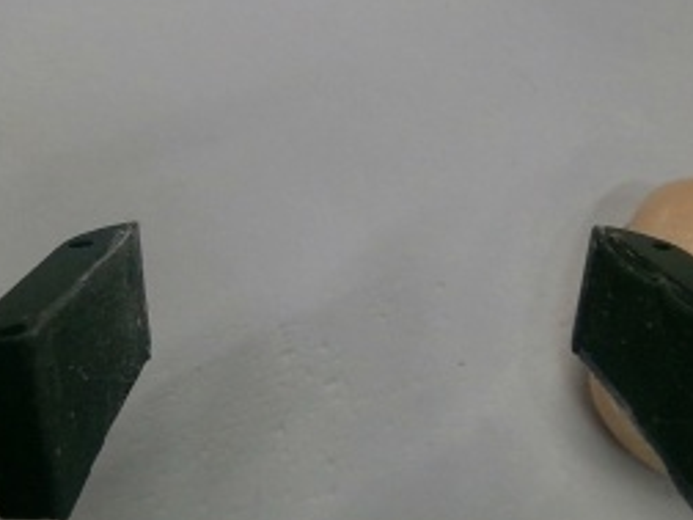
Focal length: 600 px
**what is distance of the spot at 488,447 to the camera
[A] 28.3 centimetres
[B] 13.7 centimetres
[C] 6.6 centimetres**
B

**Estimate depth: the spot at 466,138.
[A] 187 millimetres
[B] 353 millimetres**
A

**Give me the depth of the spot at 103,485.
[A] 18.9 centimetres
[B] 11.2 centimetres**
B

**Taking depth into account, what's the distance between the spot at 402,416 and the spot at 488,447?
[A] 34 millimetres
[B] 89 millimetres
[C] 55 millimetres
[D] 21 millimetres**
D

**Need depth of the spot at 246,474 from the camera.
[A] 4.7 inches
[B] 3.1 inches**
A

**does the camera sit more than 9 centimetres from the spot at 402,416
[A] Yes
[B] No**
A

